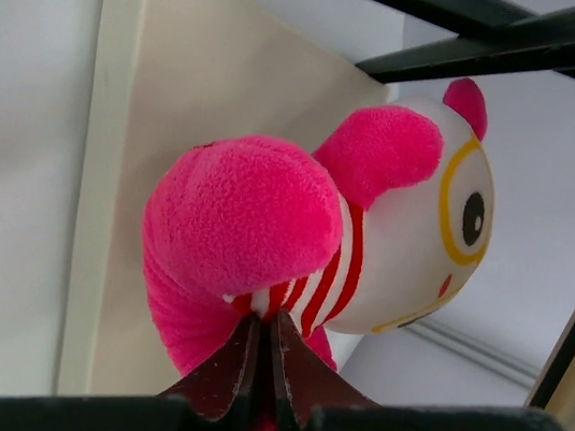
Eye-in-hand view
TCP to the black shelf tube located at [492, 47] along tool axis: 3.9 inches
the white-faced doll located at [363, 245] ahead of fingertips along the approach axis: 1.1 inches
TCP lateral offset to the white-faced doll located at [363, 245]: right 1.4 inches
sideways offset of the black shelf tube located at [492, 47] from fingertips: right 3.7 inches
